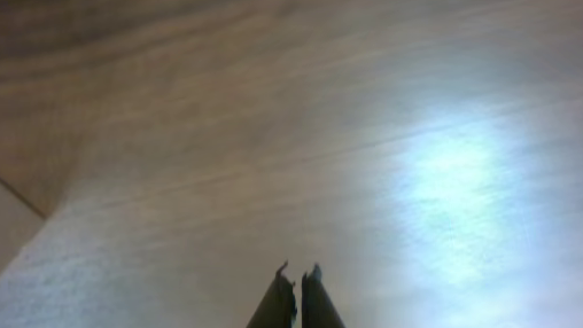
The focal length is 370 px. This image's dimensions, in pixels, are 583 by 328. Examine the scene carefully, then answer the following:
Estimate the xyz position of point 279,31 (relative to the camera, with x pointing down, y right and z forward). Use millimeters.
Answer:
(-62, -6, 173)

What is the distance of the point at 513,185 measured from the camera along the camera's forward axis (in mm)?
221

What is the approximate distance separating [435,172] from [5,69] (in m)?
0.224

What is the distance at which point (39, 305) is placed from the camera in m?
0.234

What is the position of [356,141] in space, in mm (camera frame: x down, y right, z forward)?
(-12, 35, 200)

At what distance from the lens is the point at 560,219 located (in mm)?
235

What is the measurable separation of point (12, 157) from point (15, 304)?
0.338 feet

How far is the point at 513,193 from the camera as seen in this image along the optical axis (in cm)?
22.3

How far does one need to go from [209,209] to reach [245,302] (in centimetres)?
7.4

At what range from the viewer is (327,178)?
0.685ft

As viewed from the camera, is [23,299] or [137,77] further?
[23,299]

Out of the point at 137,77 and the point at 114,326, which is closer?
the point at 137,77

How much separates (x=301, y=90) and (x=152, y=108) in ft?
0.244

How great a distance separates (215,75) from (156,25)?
0.033 meters

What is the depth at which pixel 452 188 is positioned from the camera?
0.218 meters

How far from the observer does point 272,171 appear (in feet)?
0.671

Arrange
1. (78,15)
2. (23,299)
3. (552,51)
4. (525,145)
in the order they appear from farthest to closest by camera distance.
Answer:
1. (23,299)
2. (525,145)
3. (552,51)
4. (78,15)

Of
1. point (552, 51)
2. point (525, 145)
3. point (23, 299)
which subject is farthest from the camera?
point (23, 299)

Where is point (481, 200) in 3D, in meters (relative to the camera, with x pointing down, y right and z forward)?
(0.022, 0.115, 0.223)

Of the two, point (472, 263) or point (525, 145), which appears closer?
point (525, 145)

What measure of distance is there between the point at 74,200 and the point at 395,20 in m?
0.191

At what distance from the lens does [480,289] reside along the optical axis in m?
0.257

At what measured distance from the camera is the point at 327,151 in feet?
0.662
